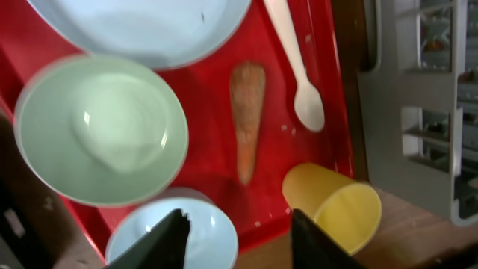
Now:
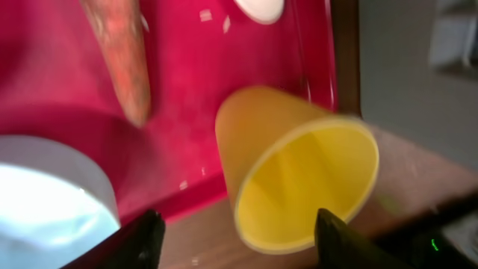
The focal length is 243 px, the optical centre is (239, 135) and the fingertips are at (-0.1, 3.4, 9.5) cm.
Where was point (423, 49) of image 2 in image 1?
[399, 147]
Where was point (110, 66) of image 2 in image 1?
[240, 154]
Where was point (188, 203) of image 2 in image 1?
[259, 237]
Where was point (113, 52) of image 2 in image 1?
[246, 148]
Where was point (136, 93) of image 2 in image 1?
[250, 167]
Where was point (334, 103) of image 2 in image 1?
[352, 173]
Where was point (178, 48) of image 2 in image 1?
[268, 143]
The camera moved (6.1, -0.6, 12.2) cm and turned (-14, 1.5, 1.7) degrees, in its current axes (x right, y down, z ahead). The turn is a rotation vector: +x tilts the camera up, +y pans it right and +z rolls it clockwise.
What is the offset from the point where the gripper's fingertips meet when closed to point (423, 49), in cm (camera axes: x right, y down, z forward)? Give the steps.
Match in image 1: (399, 147)
Lens distortion: small
Without the rotation = (399, 147) rotated by (14, -1.5, -1.7) degrees = (393, 83)
Disparity in y = 83 − 49 = 34 px
Pixels from centre = 83 − 135 = -52 px
Depth = (focal length × move down − pixels from centre × move ahead) / disparity = (243 × (-0.6) − (-52) × 12.2) / 34 = (-145.8 − (-634.4)) / 34 = 488.6 / 34 = 14.4 cm
Right of the camera ≈ 11.1 cm
Down from the camera ≈ -5.2 cm
From the fingertips = (right, down, depth) − fingertips = (11.1, -5.2, 14.4) − (-0.1, 3.4, 9.5) = (11.2, -8.6, 4.9) cm
Would closing now pinch that exact spot? no
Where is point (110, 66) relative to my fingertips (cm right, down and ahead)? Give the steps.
Match in image 1: (240, 154)
Lens distortion: small
Without the rotation = (240, 154) rotated by (14, -1.5, -1.7) degrees = (233, 94)
Disparity in x = 233 − 110 = 123 px
Pixels from centre = 233 − 239 = -6 px
Depth = (focal length × move right − pixels from centre × move ahead) / disparity = (243 × 6.1 − (-6) × 12.2) / 123 = (1482.3 − (-73.2)) / 123 = 1555.5 / 123 = 12.6 cm
Right of the camera = (x − centre x) × depth / focal length = (110 − 239) × 12.6 / 243 = -6.7 cm
Down from the camera = (y − centre y) × depth / focal length = (66 − 135) × 12.6 / 243 = -3.6 cm
From the fingertips = (right, down, depth) − fingertips = (-6.7, -3.6, 12.6) − (-0.1, 3.4, 9.5) = (-6.6, -7.0, 3.1) cm
Would closing now pinch that exact spot? no
